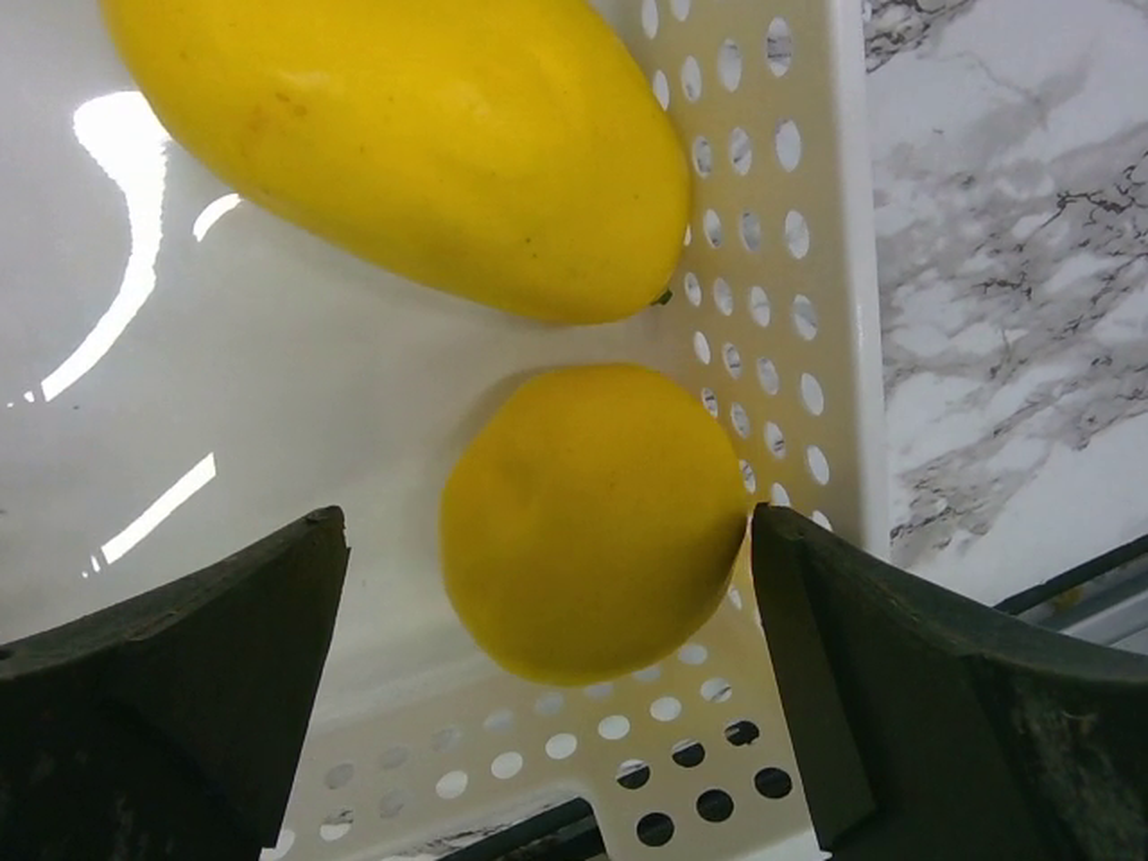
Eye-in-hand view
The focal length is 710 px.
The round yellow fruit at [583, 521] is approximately 3 inches in width.
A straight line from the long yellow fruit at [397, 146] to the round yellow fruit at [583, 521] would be 3 inches long.
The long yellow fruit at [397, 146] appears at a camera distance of 5 inches.
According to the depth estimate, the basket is 5 inches from the camera.
